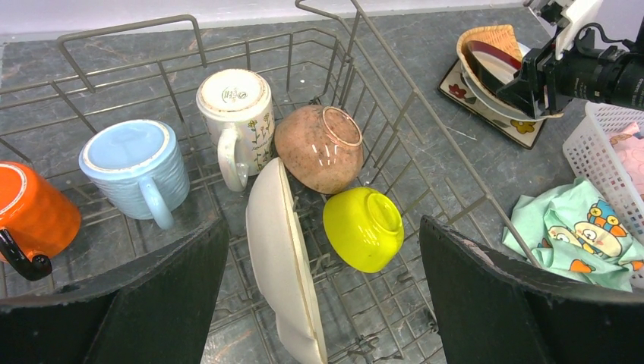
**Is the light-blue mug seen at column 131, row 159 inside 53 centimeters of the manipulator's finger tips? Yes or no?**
yes

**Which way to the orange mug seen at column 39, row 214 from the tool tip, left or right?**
left

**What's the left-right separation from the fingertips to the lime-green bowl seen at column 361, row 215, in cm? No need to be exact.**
4 centimeters to the right

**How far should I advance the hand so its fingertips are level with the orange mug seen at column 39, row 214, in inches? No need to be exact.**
about 4 inches

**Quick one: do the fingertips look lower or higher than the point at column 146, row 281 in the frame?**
higher

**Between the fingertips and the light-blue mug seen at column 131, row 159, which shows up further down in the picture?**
the fingertips

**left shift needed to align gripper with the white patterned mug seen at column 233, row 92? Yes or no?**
yes

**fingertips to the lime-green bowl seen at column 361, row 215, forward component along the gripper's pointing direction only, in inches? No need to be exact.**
about 5 inches

